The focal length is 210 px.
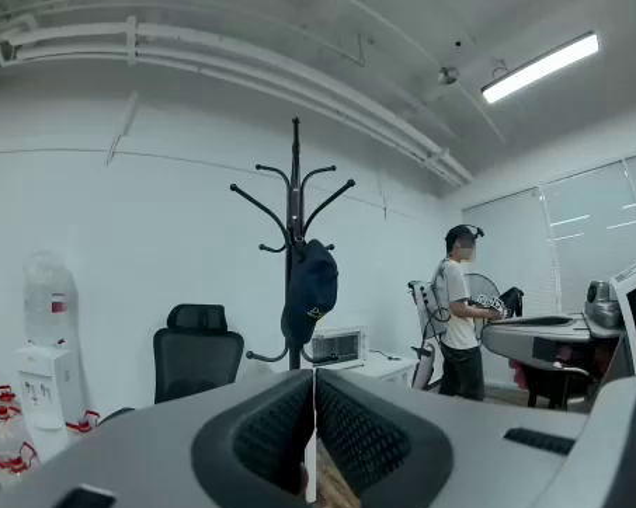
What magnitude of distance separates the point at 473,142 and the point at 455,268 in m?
2.66

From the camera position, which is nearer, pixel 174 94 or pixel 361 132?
pixel 174 94

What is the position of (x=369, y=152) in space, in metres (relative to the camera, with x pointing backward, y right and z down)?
(-2.388, 0.622, -1.222)

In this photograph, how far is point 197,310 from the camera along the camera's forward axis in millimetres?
1153

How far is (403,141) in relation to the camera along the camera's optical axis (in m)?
2.11

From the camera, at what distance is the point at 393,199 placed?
2.43 m

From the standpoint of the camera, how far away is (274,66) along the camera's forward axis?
1296 mm

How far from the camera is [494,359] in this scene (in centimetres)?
221.4

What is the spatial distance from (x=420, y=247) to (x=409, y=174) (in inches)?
40.35

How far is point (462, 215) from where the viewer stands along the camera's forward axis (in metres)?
2.95

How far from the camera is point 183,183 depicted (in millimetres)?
1356

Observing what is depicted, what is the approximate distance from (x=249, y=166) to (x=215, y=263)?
0.83 m

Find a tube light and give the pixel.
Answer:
(539, 68)

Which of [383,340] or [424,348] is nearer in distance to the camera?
[424,348]

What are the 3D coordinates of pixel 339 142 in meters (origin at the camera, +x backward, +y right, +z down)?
(-2.172, 0.231, -1.217)

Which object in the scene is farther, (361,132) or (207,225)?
(361,132)

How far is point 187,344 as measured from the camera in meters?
1.07

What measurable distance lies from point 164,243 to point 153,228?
0.14 metres
